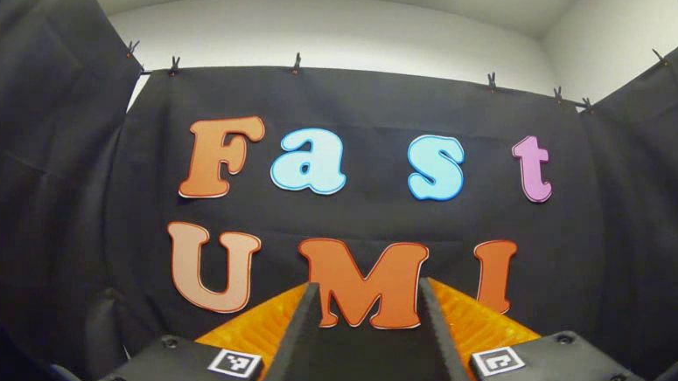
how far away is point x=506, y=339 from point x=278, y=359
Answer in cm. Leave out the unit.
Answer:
9.0
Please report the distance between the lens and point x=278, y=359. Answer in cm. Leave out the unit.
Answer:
8.7
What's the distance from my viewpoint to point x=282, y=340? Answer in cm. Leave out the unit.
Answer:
10.2
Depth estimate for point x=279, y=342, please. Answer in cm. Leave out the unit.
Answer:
10.0
